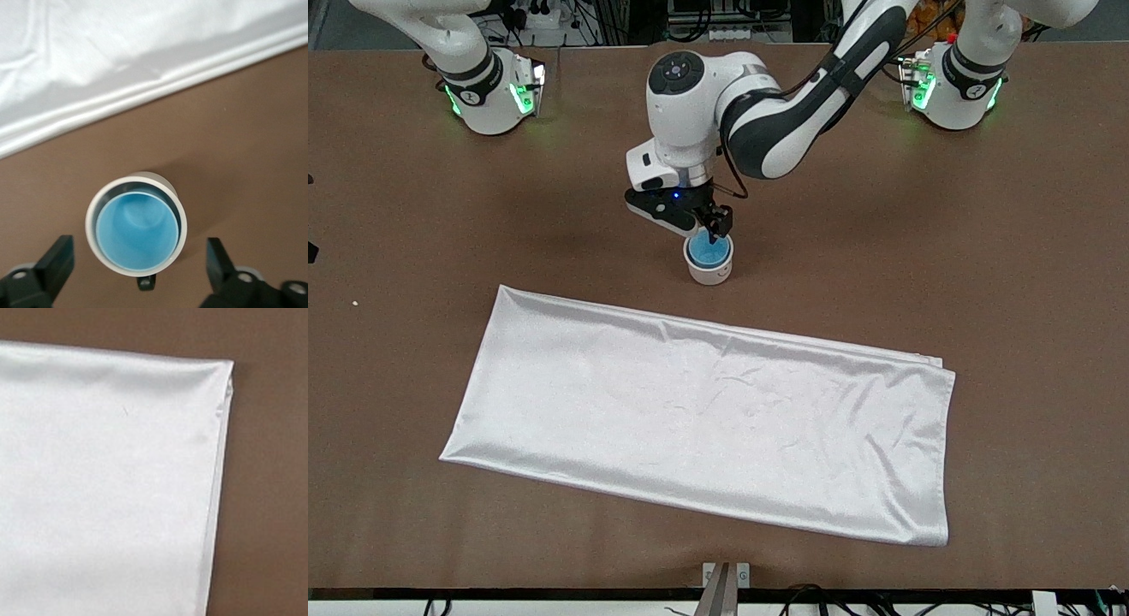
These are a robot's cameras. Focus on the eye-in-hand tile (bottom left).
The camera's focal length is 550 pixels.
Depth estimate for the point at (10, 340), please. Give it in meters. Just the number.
0.650

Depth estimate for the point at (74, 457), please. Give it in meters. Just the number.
0.622

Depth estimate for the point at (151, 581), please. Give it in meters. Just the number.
0.593

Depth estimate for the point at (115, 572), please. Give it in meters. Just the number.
0.603

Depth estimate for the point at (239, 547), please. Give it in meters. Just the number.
0.580

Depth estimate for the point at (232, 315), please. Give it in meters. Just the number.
0.598

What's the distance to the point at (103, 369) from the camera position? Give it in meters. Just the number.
0.619

